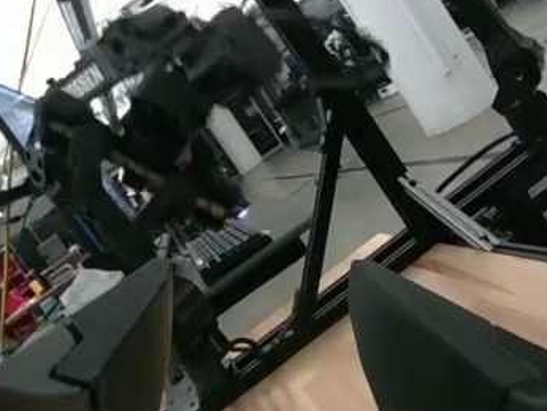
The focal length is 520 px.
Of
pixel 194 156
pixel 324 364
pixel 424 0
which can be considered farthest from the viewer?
pixel 424 0

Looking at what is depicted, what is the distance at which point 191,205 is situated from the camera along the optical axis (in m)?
0.424

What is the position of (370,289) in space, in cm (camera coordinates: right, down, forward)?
(1.7, 1.5, 9.6)

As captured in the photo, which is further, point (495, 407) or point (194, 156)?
point (194, 156)

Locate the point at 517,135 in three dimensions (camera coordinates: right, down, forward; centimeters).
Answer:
(36.5, -10.6, 81.8)

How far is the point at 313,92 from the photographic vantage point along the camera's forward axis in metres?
0.722

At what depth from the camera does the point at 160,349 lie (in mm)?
89

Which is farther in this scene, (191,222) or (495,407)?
(191,222)

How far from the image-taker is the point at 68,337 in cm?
6.9

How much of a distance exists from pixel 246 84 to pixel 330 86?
304 mm

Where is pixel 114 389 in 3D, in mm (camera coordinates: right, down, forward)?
(-20, 23, 64)

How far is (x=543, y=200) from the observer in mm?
783

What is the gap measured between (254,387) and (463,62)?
3.373 metres

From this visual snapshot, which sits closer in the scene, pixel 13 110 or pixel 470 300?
pixel 470 300

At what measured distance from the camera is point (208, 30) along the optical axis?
17.26 inches

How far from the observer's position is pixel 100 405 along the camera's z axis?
5.9 centimetres

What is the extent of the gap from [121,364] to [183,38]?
41.1cm

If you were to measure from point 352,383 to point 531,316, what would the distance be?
7.44 inches

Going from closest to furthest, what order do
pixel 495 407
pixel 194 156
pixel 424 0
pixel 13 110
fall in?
pixel 495 407 → pixel 194 156 → pixel 13 110 → pixel 424 0

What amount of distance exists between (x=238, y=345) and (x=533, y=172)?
494 millimetres

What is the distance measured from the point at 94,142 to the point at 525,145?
654 millimetres

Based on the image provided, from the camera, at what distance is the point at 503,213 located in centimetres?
77.8

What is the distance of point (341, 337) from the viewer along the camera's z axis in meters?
0.674
